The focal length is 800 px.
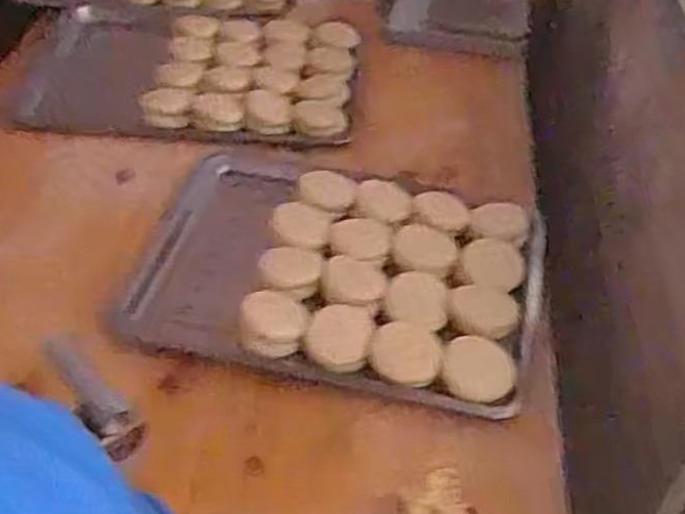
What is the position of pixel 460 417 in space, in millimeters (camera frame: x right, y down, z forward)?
(111, 150, 750)

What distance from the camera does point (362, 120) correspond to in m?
1.109

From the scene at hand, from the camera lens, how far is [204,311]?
832 mm

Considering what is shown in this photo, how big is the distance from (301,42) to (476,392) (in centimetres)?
65.7

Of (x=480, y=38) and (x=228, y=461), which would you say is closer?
(x=228, y=461)

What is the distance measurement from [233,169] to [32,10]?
579 millimetres

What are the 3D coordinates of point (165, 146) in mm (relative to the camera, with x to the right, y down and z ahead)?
(-228, -142, 1034)

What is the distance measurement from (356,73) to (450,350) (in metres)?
0.508

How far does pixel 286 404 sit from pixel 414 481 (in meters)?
0.139

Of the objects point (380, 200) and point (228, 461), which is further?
point (380, 200)

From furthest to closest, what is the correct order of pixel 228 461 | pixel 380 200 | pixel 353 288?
1. pixel 380 200
2. pixel 353 288
3. pixel 228 461

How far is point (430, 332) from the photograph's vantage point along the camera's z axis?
2.664 feet

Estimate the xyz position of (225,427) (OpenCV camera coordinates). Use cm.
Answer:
(-10.6, 15.4, 72.4)

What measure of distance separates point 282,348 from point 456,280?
0.696 feet

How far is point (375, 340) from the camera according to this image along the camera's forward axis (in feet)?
2.610

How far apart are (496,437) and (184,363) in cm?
30.2

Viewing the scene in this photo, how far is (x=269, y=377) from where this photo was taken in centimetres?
77.1

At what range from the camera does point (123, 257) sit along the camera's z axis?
2.795 ft

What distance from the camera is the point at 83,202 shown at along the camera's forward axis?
951 millimetres

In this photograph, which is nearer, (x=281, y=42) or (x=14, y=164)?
(x=14, y=164)

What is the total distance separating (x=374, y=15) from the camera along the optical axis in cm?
128.0

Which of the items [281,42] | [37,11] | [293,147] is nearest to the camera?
[293,147]

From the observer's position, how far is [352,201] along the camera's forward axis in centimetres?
93.7
